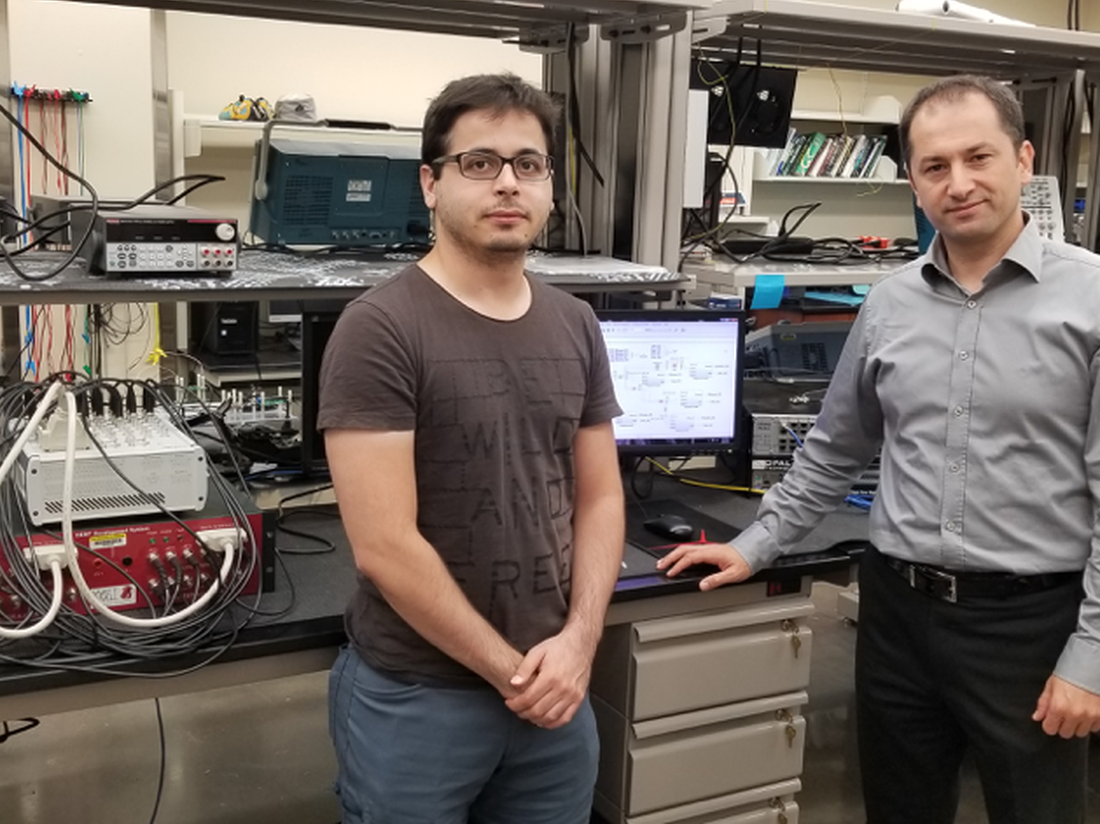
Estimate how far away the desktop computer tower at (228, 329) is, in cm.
450.8
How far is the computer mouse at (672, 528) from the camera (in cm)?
220.9
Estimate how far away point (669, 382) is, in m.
2.408
